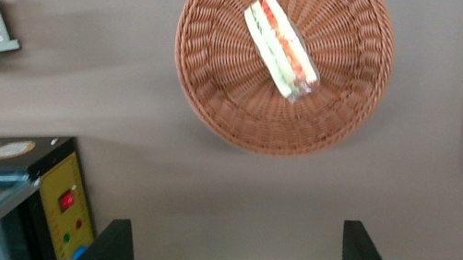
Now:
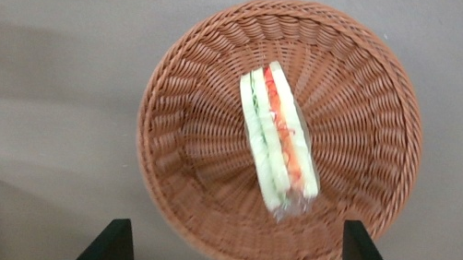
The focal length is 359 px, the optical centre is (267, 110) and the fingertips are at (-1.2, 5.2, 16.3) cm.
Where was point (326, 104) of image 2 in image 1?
[315, 17]
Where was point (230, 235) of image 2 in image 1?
[264, 135]
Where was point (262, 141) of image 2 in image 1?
[269, 52]
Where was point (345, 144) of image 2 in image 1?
[336, 46]
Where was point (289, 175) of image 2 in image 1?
[294, 70]
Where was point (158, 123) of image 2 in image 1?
[190, 61]
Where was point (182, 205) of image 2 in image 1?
[223, 119]
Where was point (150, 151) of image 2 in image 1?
[190, 83]
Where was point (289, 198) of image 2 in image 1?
[297, 86]
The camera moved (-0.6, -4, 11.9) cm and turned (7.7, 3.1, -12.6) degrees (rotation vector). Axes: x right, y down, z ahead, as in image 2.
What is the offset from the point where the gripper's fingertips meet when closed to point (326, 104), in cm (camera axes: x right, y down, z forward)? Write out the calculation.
In image 1: (315, 17)
Lens distortion: small
Without the rotation = (315, 17) rotated by (-7.7, -3.1, 12.6) degrees = (308, 77)
Shift in y = 77 - 104 = -27 px
Pixels from centre = 77 - 110 = -33 px
Depth = (focal length × move down - pixels from centre × move ahead) / shift = (359 × (-4) - (-33) × 11.9) / (-27) = (-1436 - (-392.7)) / (-27) = -1043.3 / (-27) = 38.6 cm
Right of the camera = (x - centre x) × depth / focal length = (326 - 267) × 38.6 / 359 = 6.3 cm
Down from the camera = (y - centre y) × depth / focal length = (104 - 110) × 38.6 / 359 = -0.6 cm
Offset = (right, down, depth) - fingertips = (6.3, -0.6, 38.6) - (-1.2, 5.2, 16.3) = (7.5, -5.8, 22.3) cm
Would the fingertips close on that exact spot? no
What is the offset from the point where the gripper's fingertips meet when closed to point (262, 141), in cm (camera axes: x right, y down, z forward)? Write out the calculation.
In image 1: (269, 52)
Lens distortion: small
Without the rotation = (269, 52) rotated by (-7.7, -3.1, 12.6) degrees = (257, 100)
Shift in y = 100 - 141 = -41 px
Pixels from centre = 100 - 110 = -10 px
Depth = (focal length × move down - pixels from centre × move ahead) / shift = (359 × (-4) - (-10) × 11.9) / (-41) = (-1436 - (-119)) / (-41) = -1317 / (-41) = 32.1 cm
Right of the camera = (x - centre x) × depth / focal length = (262 - 267) × 32.1 / 359 = -0.4 cm
Down from the camera = (y - centre y) × depth / focal length = (141 - 110) × 32.1 / 359 = 2.8 cm
Offset = (right, down, depth) - fingertips = (-0.4, 2.8, 32.1) - (-1.2, 5.2, 16.3) = (0.8, -2.4, 15.8) cm
Would the fingertips close on that exact spot? no
